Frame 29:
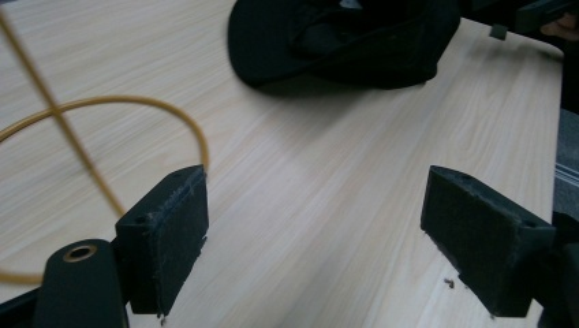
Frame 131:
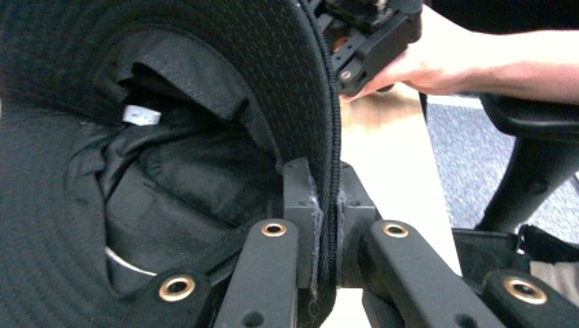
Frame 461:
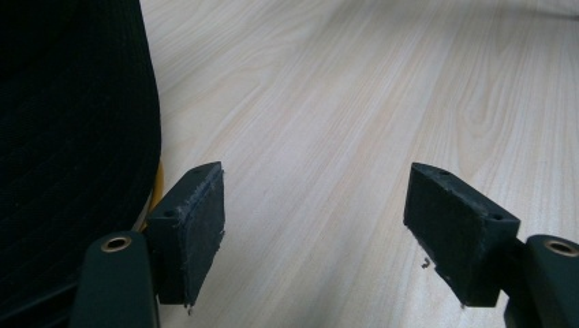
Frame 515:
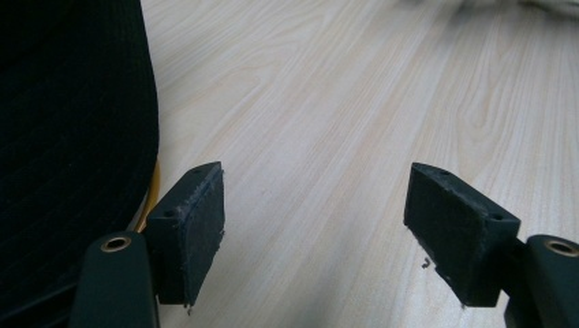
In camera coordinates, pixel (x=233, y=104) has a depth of twenty-two centimetres.
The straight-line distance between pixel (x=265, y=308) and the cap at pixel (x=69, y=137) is eleven centimetres.
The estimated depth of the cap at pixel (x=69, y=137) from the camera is eleven centimetres.
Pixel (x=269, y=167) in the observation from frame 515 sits nineteen centimetres from the camera.
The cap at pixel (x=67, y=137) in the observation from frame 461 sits eleven centimetres from the camera.
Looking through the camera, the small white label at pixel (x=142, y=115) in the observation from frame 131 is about twenty-eight centimetres away.
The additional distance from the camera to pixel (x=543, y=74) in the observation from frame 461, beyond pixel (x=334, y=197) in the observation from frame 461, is seven centimetres.
